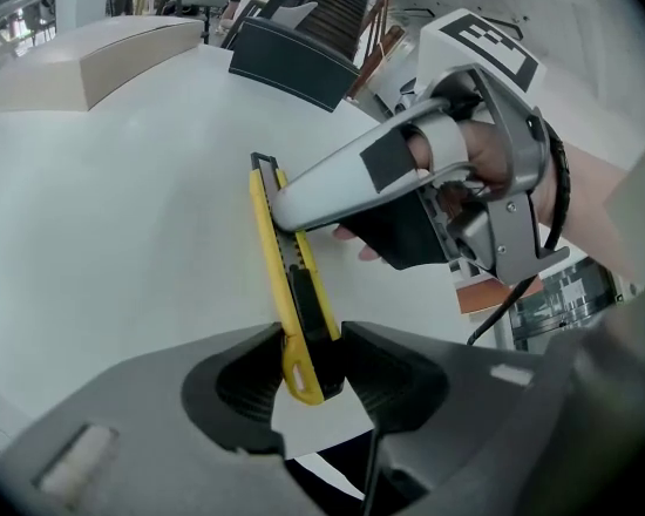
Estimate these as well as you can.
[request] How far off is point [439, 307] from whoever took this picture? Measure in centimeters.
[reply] 24.9 cm
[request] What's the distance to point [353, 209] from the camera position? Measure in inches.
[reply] 3.1 in
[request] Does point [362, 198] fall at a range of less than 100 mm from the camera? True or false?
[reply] true
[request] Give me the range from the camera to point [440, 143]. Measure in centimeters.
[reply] 6.1 cm
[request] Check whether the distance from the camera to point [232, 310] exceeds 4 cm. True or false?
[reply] true
